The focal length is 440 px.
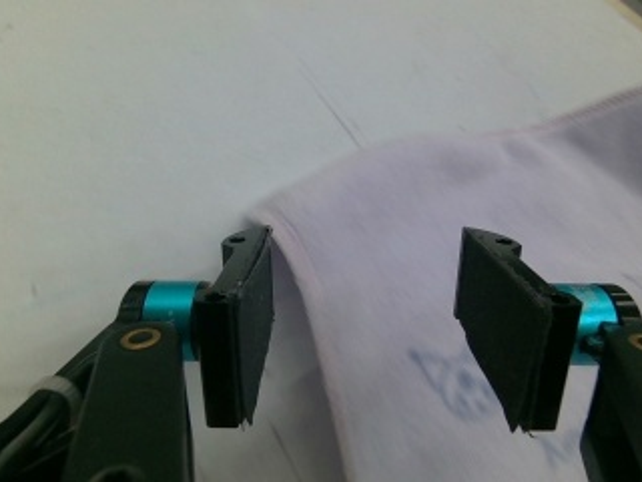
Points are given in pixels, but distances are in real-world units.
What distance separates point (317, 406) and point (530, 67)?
0.245 metres

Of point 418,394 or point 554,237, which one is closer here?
point 418,394

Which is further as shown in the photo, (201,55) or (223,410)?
(201,55)

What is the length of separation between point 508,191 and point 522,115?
2.64 inches

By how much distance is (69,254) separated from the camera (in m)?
0.123

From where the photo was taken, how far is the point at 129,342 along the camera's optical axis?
0.066 metres

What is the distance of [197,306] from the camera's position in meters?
0.070

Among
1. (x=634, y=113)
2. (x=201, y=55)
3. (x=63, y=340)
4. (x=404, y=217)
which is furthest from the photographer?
(x=634, y=113)

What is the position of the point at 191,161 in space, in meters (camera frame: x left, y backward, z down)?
(0.045, -0.152, -0.028)

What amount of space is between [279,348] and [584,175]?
0.167 meters

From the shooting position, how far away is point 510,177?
0.194 m

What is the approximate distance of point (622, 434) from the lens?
0.207ft

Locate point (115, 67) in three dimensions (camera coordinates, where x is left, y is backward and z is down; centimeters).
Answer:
(7.9, -16.7, -6.7)

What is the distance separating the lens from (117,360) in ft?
0.204

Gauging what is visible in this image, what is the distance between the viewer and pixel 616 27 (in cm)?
34.5

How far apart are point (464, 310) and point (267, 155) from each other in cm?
9.8

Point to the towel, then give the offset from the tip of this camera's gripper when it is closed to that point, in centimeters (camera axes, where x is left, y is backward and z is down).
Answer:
(500,201), offset (-6.5, -6.9, -2.4)

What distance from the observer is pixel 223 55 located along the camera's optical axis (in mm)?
188
